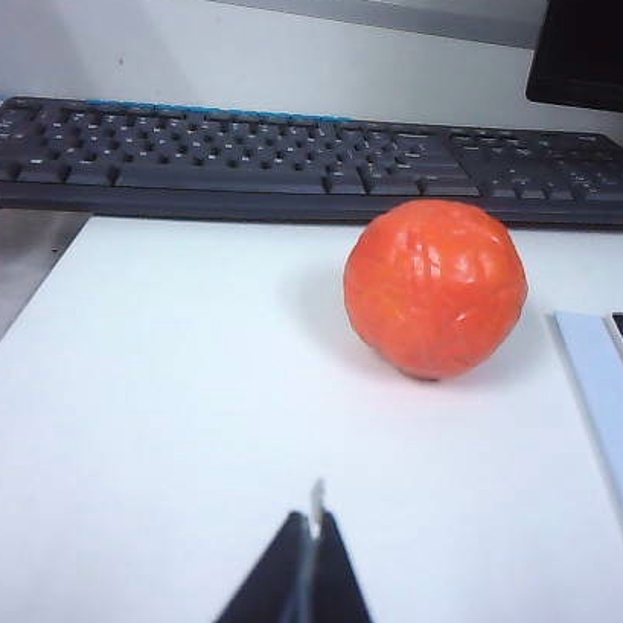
**Question:** Determine whether the black keyboard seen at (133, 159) is within 0.8 m of the end-effector fingertips.
A) Yes B) No
**Answer:** A

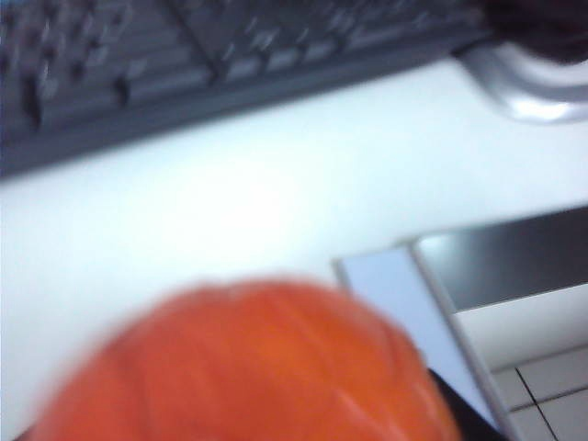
**Question:** Determine whether the black keyboard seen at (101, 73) is within 0.073 m of the end-effector fingertips.
A) Yes B) No
**Answer:** B

